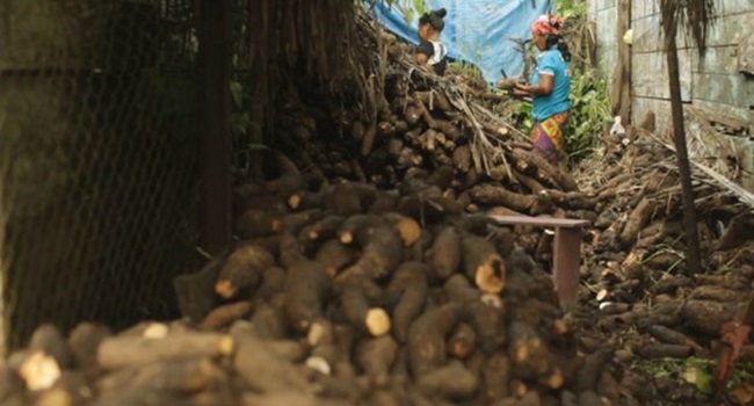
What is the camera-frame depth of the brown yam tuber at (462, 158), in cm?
796.1
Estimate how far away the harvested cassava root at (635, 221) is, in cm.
813.3
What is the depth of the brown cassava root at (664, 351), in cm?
555.1
